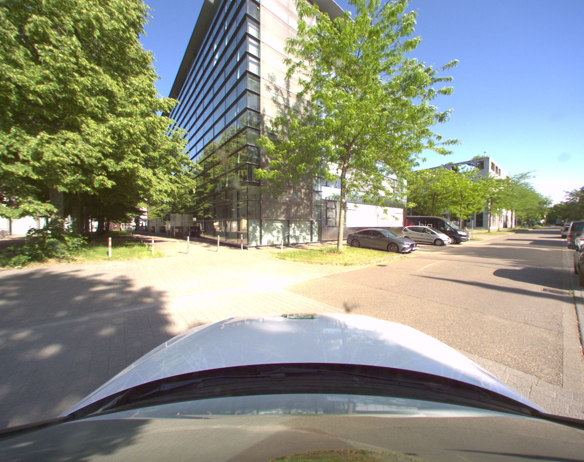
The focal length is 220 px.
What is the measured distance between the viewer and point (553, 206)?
2991 inches

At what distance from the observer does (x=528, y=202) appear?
5549 cm

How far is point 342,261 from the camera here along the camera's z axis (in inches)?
377

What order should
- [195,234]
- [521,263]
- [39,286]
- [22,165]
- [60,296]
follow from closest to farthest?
[60,296]
[39,286]
[22,165]
[521,263]
[195,234]

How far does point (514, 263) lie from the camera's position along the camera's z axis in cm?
965

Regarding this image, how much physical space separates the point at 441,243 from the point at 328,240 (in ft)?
30.1

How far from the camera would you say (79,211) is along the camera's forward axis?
12682 mm

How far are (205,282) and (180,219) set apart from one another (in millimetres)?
23344

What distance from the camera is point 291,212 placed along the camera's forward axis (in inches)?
593

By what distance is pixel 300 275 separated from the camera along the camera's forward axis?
746cm

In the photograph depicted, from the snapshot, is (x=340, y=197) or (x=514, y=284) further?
(x=340, y=197)

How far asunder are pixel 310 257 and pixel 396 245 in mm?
6023

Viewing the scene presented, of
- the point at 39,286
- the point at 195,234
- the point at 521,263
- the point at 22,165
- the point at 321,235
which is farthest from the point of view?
the point at 195,234

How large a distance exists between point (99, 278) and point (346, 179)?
10.0m

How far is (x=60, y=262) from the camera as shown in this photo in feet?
26.9

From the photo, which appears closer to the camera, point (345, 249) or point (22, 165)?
point (22, 165)

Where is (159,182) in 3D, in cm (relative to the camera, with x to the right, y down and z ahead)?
(-721, -244, 1154)

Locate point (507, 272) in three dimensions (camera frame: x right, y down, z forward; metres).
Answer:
(7.71, 1.53, 7.95)

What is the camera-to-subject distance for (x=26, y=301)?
4500mm

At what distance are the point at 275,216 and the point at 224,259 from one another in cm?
529

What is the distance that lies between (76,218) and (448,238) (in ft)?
84.8

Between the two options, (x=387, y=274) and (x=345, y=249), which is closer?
(x=387, y=274)

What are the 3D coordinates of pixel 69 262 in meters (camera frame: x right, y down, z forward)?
(-8.59, 1.24, 8.26)
